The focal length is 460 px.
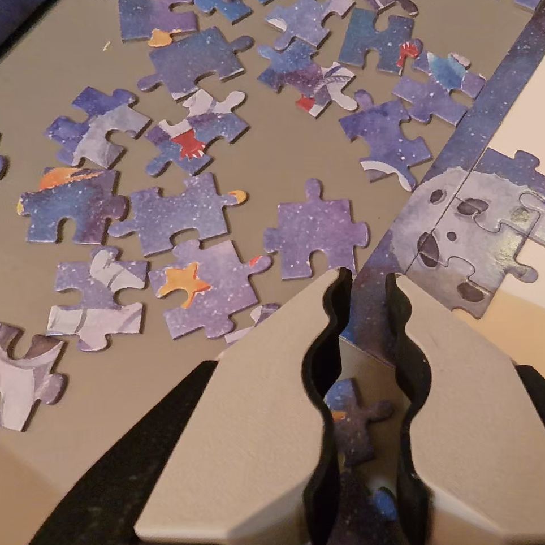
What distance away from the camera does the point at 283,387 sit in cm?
8.9

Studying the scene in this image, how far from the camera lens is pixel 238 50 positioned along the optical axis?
0.213 meters

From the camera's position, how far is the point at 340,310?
0.367ft

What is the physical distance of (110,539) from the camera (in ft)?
0.217

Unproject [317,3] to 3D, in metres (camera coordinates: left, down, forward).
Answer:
(-0.024, -0.116, 0.215)

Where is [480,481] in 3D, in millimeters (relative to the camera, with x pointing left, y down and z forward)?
(-33, 33, 62)

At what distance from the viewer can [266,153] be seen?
7.52 inches

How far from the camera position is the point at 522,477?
0.061 m

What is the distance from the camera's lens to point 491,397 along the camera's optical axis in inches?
3.05

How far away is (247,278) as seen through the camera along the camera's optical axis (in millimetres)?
170

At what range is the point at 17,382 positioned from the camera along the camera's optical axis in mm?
170
